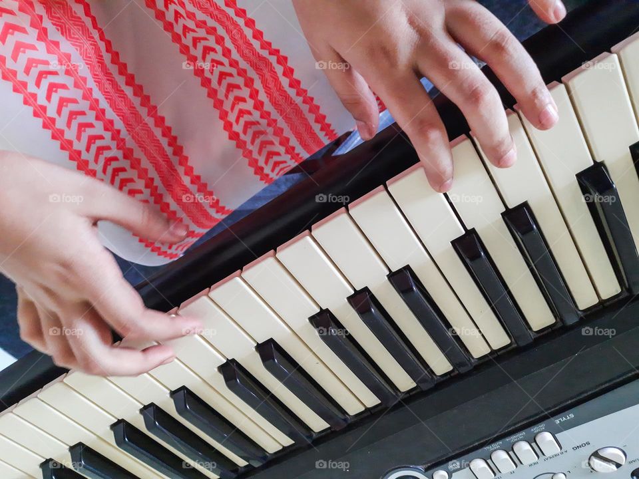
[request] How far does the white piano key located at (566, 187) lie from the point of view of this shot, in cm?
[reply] 43.1 cm
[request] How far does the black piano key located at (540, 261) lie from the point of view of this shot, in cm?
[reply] 45.0 cm
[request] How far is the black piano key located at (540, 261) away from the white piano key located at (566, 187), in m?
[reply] 0.050 m
